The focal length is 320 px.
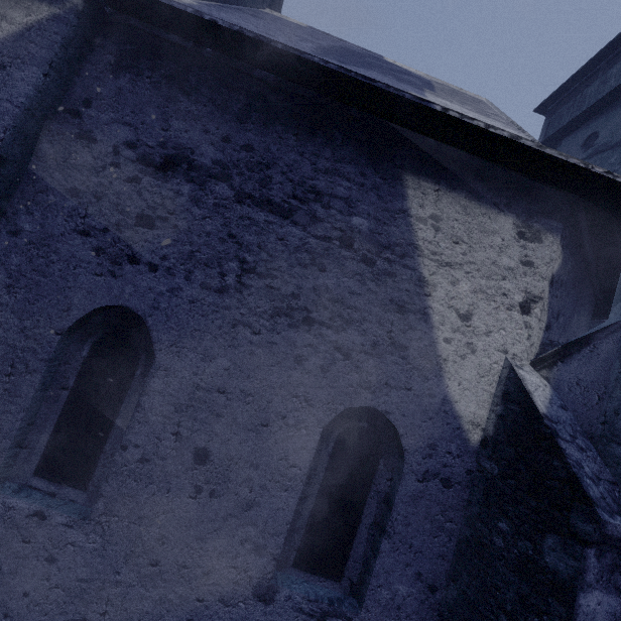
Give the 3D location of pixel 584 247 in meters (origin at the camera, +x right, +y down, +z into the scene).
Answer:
(3.97, -0.92, 4.72)

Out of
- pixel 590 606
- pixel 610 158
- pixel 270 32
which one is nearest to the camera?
pixel 590 606

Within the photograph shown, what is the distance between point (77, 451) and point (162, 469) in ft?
3.27

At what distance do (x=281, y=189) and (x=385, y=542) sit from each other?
4.01 meters

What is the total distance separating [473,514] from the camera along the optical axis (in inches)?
134

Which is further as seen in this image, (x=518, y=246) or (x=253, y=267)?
(x=518, y=246)

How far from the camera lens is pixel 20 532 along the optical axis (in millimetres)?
3132

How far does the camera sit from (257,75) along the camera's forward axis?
380 centimetres

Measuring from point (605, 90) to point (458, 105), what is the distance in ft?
22.4

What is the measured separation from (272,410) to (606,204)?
4480mm

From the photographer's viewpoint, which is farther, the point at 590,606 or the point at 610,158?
the point at 610,158

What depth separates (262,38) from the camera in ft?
10.6

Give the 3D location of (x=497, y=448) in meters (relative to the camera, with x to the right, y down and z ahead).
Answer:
(1.96, 1.44, 3.40)

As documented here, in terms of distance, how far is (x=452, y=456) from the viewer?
3.55 m

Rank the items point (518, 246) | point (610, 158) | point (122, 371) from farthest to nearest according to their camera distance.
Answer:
point (610, 158)
point (518, 246)
point (122, 371)

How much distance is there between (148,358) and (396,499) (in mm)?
3105

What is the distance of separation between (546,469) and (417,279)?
2.16m

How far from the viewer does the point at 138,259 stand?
11.4 ft

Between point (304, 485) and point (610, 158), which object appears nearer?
point (304, 485)

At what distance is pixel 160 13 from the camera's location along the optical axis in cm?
344

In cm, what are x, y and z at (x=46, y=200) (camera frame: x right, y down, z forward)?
(-285, -119, 346)

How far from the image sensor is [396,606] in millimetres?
3349

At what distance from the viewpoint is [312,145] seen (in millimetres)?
3767
